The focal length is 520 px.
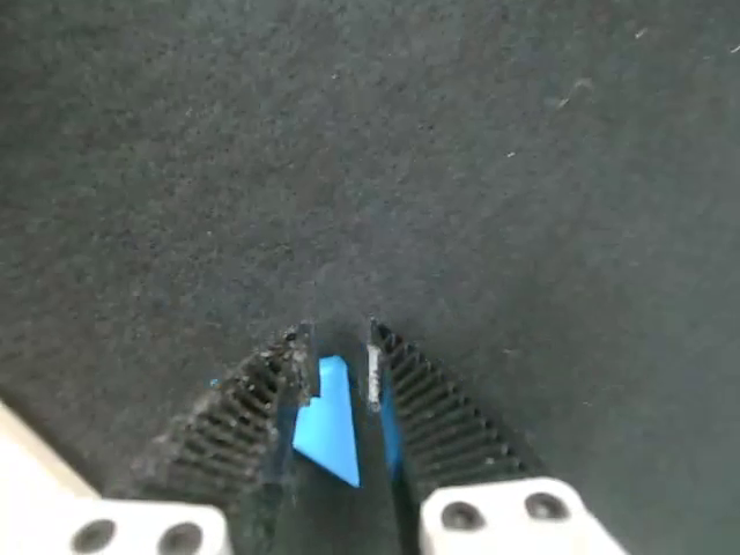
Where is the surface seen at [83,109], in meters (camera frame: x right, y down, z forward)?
(-0.067, -0.038, 0.127)

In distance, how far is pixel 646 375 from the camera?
187 millimetres

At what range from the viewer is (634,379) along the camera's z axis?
0.609ft

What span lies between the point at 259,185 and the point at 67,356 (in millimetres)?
63

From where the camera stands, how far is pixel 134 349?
134mm

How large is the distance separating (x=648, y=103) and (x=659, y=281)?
0.062 metres

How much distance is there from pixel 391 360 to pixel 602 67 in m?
0.125

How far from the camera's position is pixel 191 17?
0.133 m

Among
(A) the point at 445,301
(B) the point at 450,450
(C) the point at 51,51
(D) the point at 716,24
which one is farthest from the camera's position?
(D) the point at 716,24

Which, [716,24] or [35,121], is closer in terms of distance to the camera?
[35,121]

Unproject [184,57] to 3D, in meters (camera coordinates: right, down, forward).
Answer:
(-0.045, -0.053, 0.133)

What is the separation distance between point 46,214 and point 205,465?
0.078 meters

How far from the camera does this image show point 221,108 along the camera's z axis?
0.136 m

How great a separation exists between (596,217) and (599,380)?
2.20 inches

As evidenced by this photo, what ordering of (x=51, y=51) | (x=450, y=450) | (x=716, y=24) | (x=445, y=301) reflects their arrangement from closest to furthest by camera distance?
(x=450, y=450), (x=51, y=51), (x=445, y=301), (x=716, y=24)

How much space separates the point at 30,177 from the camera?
0.407 feet

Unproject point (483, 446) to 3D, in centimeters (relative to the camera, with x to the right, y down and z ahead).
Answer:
(2.1, 3.1, 9.1)

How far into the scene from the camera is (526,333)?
17.0cm

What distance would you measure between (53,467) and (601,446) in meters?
0.168

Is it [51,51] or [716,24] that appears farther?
[716,24]

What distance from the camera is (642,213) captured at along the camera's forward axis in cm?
18.2

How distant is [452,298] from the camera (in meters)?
0.161
